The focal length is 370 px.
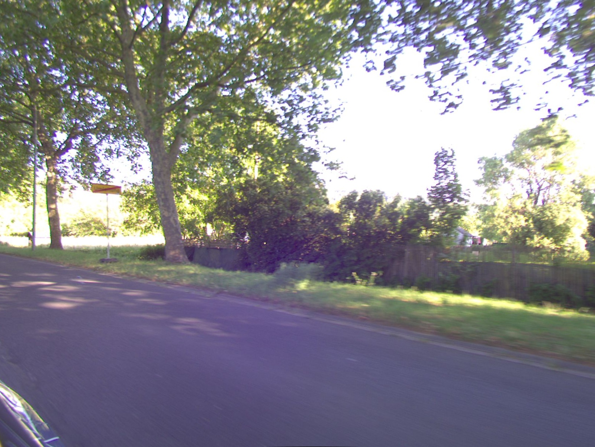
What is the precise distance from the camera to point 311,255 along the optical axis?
16.6 meters

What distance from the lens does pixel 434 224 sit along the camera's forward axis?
532 inches

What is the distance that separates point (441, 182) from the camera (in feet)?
46.9

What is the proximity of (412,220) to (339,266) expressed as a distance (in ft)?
11.6

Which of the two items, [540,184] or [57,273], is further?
[540,184]

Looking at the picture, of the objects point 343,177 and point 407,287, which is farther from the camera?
point 407,287

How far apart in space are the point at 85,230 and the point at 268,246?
244ft

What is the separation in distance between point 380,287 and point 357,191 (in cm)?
421

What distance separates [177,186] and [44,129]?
42.6 feet

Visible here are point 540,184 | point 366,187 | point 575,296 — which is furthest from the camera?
point 540,184

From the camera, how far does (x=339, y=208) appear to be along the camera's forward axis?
16248mm

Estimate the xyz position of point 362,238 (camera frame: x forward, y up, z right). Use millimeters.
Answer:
(15780, -629, 2809)

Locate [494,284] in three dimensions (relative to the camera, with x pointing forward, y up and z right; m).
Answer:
(12.07, -1.97, 6.59)

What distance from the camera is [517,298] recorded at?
11568mm

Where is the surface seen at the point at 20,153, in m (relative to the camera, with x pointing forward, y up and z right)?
(30.31, 5.35, -21.74)

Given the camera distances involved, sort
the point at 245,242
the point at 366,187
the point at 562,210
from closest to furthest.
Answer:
the point at 366,187 < the point at 245,242 < the point at 562,210

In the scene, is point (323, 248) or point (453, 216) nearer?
point (453, 216)

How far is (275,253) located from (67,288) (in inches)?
403

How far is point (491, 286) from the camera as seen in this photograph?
12.1 meters

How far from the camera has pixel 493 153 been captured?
3894 centimetres

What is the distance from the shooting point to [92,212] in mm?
75153

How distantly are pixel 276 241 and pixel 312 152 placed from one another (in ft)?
18.6

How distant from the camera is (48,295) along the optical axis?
8362 mm
